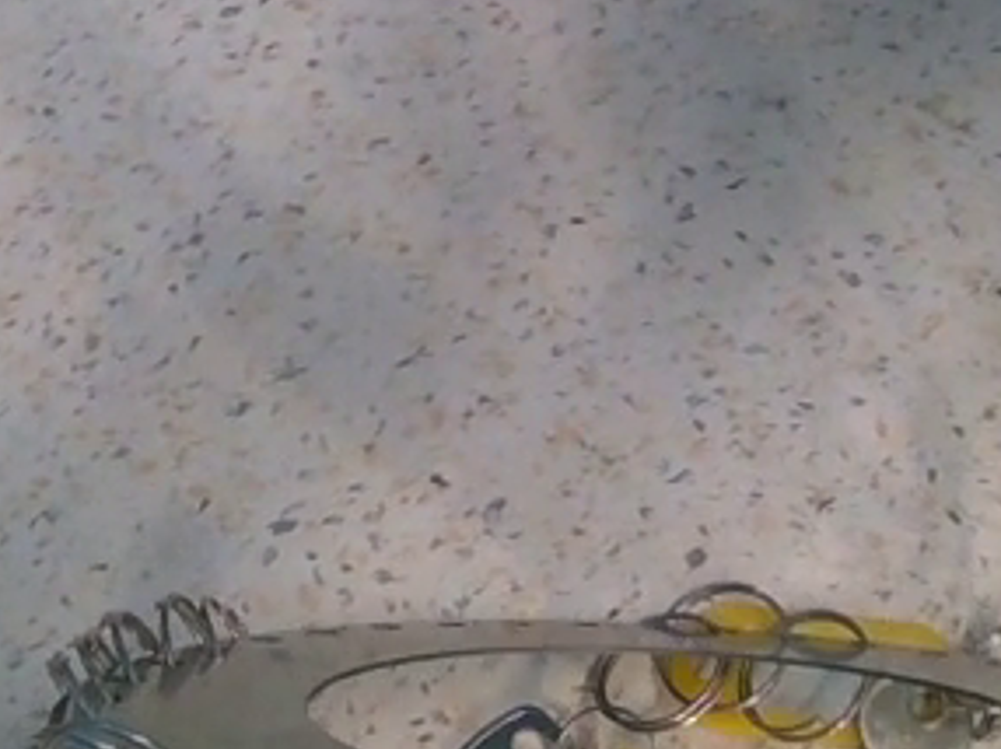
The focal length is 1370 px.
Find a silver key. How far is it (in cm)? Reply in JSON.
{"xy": [911, 726], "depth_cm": 22.1}
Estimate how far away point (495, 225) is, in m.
0.268
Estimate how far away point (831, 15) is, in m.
0.280
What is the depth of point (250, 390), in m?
0.258
